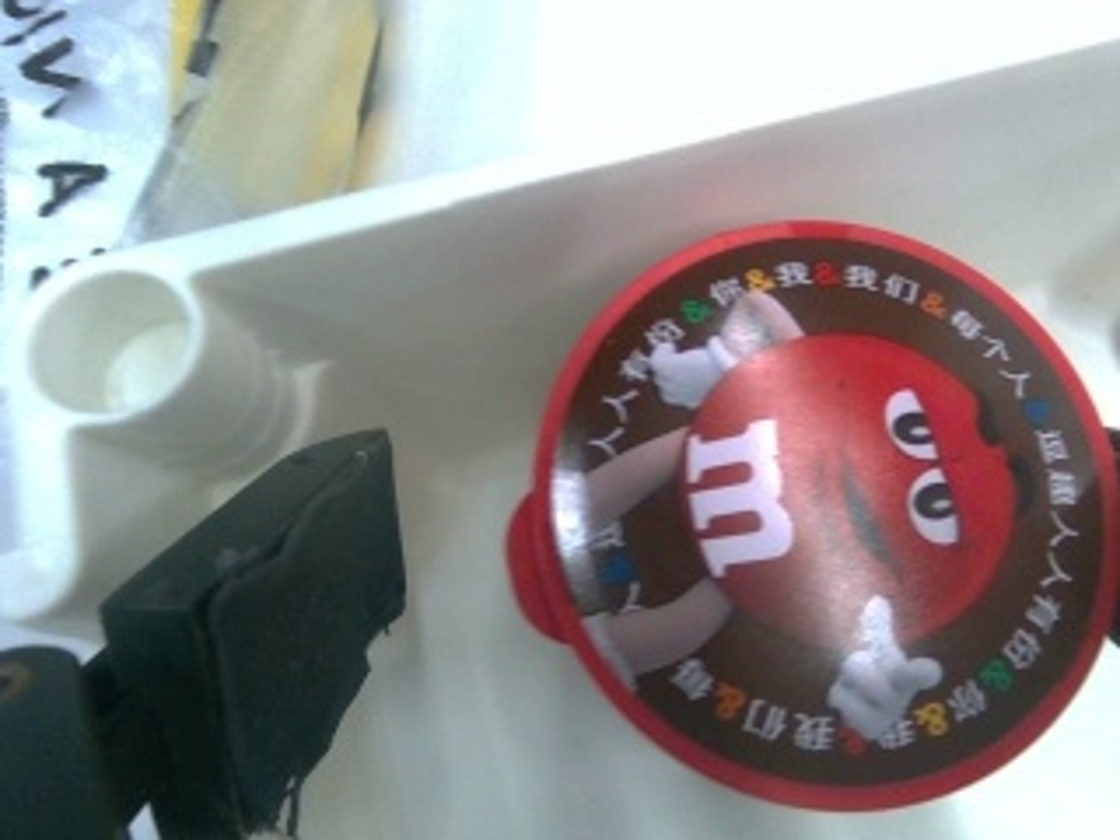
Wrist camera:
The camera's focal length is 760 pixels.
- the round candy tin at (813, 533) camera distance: 8 cm.
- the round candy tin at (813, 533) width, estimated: 6 cm.
